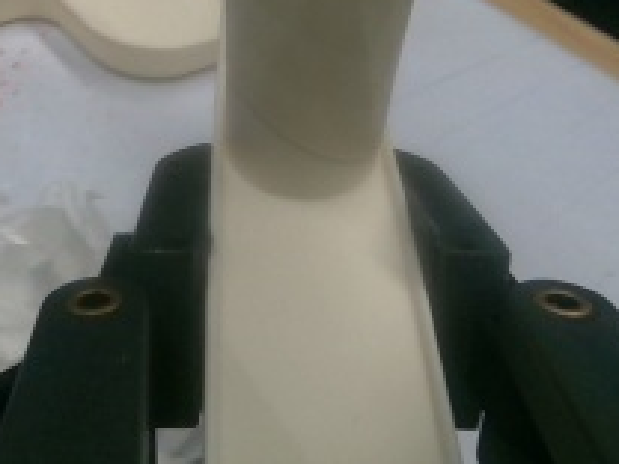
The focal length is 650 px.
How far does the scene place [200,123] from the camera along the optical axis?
0.271m

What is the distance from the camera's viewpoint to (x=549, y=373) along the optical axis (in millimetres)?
66

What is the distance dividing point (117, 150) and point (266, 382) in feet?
0.630

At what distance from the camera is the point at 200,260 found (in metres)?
0.082

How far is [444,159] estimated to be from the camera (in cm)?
29.9

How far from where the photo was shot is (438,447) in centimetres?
7.3

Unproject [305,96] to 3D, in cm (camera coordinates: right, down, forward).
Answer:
(-0.1, -1.9, 8.8)

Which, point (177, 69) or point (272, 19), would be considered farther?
point (177, 69)

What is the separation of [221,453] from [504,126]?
0.954 feet

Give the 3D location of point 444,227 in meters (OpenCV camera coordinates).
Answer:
(0.017, -0.001, 0.088)

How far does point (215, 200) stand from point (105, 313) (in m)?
0.028

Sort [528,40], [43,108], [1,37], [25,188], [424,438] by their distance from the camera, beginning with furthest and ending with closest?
[528,40] → [1,37] → [43,108] → [25,188] → [424,438]

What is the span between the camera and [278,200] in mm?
93

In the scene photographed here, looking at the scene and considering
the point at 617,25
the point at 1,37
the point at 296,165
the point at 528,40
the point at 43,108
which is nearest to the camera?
the point at 296,165

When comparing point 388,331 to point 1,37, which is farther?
point 1,37

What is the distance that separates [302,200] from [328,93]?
0.052ft

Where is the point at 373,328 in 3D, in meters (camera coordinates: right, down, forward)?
(0.008, 0.012, 0.081)

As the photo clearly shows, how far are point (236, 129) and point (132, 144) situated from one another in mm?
169

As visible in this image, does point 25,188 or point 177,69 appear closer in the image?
point 25,188

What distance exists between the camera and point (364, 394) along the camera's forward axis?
0.250ft

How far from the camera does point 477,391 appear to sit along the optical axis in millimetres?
84

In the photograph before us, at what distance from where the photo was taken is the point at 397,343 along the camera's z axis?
8.1 centimetres

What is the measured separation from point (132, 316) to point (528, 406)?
0.042 meters
